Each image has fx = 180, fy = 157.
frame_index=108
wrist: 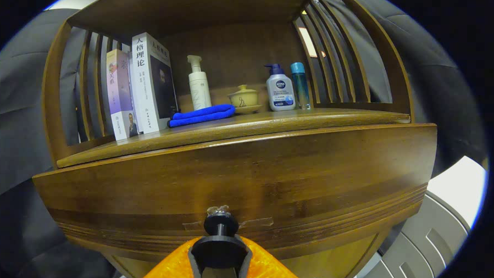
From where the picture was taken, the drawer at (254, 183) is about thirteen centimetres away.
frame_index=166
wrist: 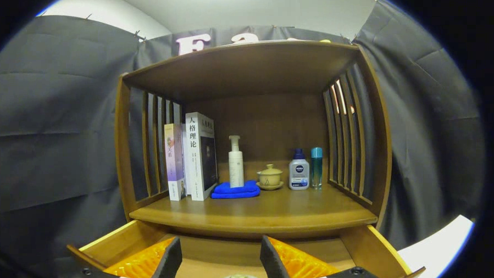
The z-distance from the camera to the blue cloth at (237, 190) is forty-eight centimetres.
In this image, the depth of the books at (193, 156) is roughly forty-six centimetres.
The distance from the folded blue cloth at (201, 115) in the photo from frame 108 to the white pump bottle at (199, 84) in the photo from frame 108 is eleven centimetres.
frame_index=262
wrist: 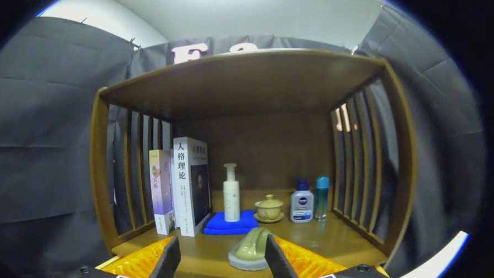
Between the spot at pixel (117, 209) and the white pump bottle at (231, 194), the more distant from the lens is the spot at pixel (117, 209).
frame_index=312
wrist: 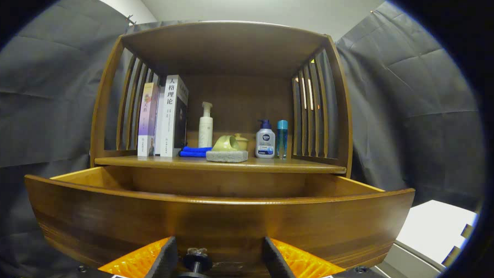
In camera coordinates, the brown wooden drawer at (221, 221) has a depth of thirteen centimetres.
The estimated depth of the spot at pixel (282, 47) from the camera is forty-seven centimetres.
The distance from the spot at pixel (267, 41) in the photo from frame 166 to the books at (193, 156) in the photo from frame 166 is thirty-seven centimetres.
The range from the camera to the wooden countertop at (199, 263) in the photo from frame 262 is twenty-three centimetres.
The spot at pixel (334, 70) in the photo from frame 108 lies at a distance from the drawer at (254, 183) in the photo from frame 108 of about thirty-eight centimetres.
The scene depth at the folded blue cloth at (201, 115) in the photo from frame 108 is thirty-six centimetres.
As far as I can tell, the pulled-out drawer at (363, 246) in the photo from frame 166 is twenty-three centimetres from the camera.
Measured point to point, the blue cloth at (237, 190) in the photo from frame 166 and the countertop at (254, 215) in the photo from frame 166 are fifteen centimetres apart.
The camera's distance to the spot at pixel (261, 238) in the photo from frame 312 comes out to thirteen centimetres.
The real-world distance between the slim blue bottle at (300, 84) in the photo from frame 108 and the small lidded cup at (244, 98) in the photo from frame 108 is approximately fifteen centimetres.
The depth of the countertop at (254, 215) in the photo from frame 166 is thirty-three centimetres.
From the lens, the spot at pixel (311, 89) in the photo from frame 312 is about fifty-three centimetres away.
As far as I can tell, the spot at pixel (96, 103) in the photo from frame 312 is thirty centimetres from the camera.
